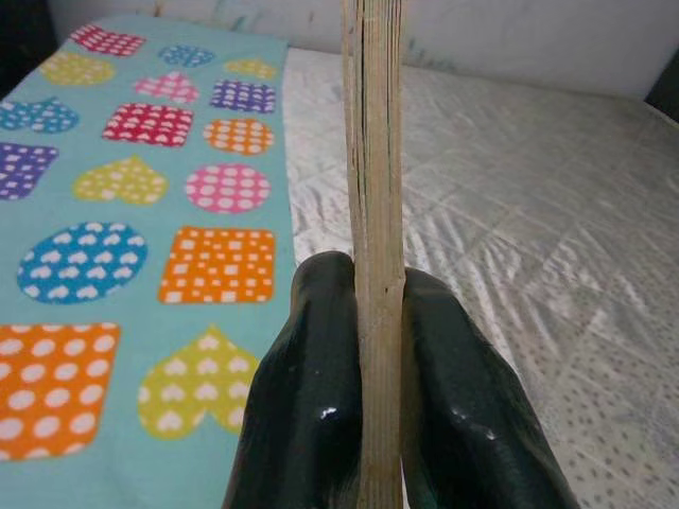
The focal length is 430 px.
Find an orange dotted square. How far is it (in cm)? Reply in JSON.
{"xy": [218, 265], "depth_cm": 54.6}
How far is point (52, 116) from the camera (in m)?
0.720
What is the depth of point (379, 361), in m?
0.072
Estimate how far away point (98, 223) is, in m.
0.564
